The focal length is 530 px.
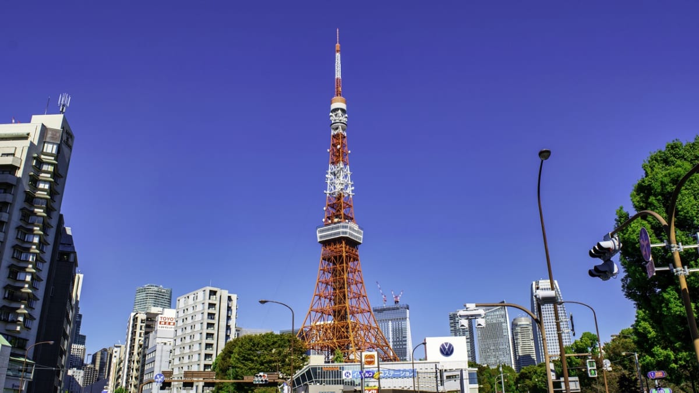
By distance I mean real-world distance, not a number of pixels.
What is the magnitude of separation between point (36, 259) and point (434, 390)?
188 feet

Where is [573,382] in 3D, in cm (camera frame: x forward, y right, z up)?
(2988, 1267, -1054)

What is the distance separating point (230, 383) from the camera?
7281cm

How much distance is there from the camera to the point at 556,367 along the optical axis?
72188 mm

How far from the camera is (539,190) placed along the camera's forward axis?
2067 centimetres

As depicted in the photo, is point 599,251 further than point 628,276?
No

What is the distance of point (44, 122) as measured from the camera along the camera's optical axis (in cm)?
7094

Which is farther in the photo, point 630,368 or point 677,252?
point 630,368

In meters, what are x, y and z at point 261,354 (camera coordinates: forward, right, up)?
(70.75, -11.74, -21.14)

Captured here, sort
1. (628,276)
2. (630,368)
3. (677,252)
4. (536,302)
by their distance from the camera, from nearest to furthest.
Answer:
1. (677,252)
2. (536,302)
3. (628,276)
4. (630,368)

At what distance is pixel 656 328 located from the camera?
2641 centimetres

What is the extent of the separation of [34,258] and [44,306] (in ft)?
45.4

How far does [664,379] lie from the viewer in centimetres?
4359

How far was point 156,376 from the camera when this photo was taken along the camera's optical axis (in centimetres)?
5150

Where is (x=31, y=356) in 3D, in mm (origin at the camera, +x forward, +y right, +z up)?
(66812, -40188, -20186)

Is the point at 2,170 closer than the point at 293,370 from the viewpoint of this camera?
Yes

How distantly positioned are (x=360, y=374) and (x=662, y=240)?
25757mm

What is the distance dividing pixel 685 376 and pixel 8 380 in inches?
2312

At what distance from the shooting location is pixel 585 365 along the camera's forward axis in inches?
2544

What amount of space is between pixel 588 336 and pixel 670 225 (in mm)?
62442

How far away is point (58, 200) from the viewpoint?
229 feet

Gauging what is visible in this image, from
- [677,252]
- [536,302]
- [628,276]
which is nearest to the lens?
[677,252]

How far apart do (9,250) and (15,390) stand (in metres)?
15.7
